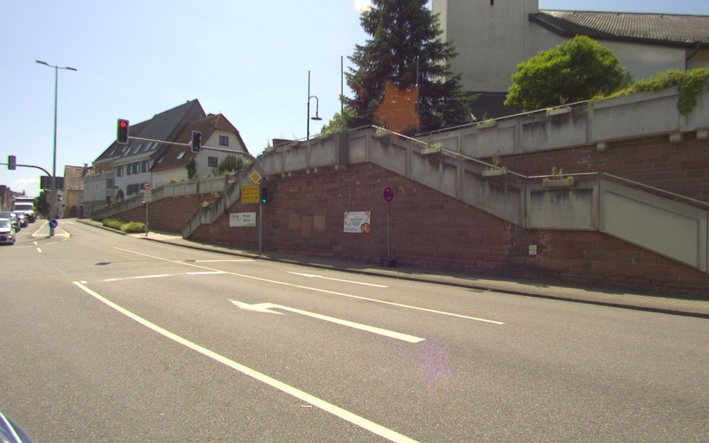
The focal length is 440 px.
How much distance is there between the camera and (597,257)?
1106 centimetres

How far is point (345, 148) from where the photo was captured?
18727 millimetres

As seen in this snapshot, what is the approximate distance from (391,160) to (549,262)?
6.86 meters

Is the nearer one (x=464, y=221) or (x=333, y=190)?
(x=464, y=221)

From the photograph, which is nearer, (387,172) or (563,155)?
(563,155)

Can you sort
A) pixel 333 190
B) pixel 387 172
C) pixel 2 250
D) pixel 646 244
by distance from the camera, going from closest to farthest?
pixel 646 244 < pixel 387 172 < pixel 333 190 < pixel 2 250

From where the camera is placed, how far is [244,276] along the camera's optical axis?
1404cm

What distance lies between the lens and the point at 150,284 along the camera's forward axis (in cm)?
1151

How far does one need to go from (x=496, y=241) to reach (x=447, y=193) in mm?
2280

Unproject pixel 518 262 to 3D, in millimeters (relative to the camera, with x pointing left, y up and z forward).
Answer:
(-4770, -1148, 12679)

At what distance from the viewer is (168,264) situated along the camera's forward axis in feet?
57.5

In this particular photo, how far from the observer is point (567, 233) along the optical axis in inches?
460

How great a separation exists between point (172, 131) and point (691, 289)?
6095 cm

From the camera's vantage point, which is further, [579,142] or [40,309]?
[579,142]

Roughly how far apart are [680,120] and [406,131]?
12877 millimetres

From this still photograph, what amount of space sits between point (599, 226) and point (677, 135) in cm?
368

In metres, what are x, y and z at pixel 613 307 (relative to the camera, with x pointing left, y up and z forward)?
(-5.31, -1.70, 8.91)

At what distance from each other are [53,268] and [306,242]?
988 centimetres

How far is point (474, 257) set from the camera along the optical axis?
45.6 feet

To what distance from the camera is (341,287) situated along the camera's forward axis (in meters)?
11.5

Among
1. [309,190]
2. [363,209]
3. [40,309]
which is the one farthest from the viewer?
[309,190]

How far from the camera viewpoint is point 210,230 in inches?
1177

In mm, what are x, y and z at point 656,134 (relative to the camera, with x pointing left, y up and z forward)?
(-8420, 2348, 12040)
